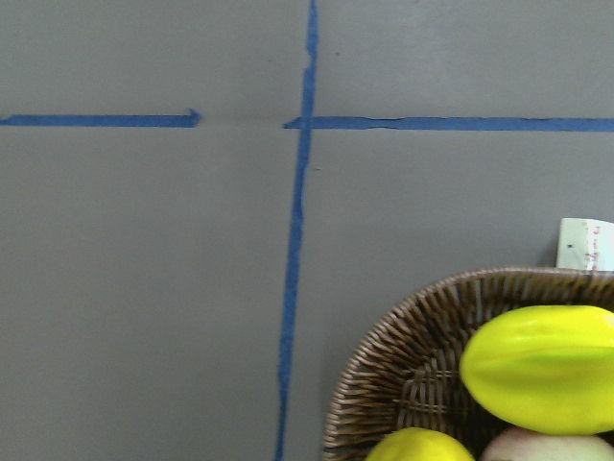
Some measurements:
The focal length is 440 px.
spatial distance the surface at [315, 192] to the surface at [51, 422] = 10.5 inches
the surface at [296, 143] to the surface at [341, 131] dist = 1.4 inches
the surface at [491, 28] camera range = 13.5 inches
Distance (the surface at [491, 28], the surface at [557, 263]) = 7.3 inches
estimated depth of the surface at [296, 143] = 13.7 inches
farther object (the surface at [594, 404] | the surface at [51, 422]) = the surface at [51, 422]
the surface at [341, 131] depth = 13.6 inches
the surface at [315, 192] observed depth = 13.4 inches
